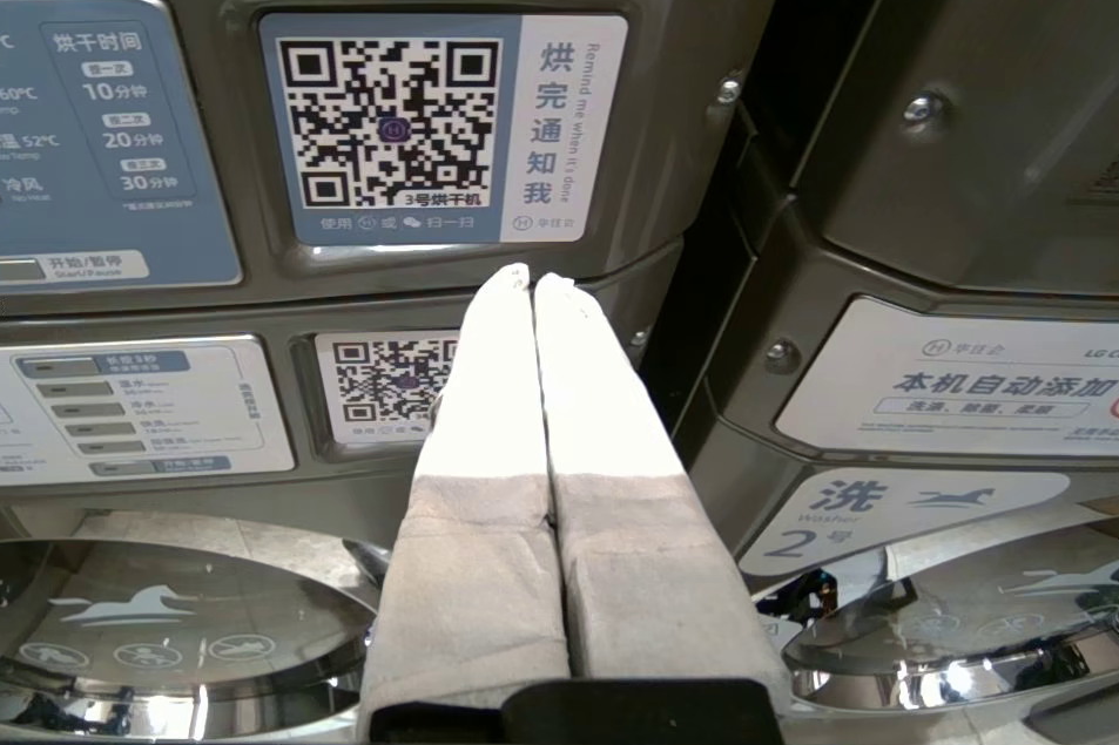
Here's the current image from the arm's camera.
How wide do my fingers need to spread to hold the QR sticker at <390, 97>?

6.1 cm.

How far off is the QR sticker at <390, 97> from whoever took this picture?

22.2 cm.

